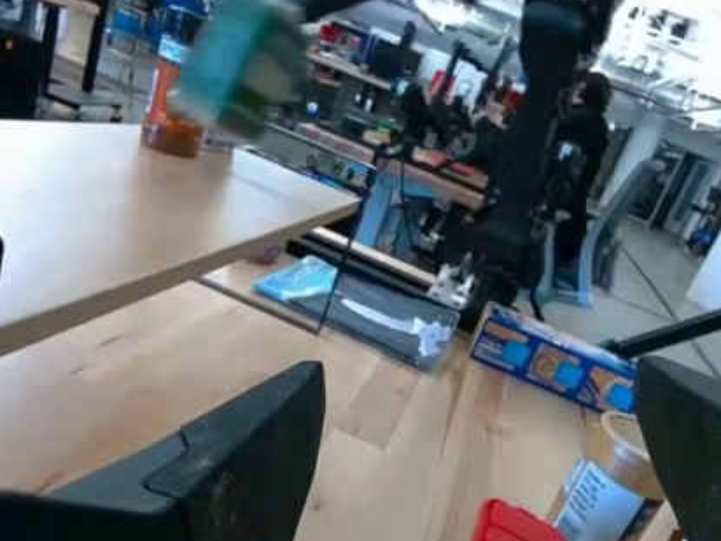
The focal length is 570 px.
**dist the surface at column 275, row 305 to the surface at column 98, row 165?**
I get 0.273 metres.

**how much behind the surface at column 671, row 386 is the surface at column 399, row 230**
Approximately 2.567 metres.

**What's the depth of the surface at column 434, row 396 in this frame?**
Its depth is about 0.545 metres.

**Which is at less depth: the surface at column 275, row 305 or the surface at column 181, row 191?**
The nearer one is the surface at column 181, row 191.

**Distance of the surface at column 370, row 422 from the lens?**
The camera is 0.468 metres from the surface at column 370, row 422.

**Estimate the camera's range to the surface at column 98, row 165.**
Approximately 0.382 metres.

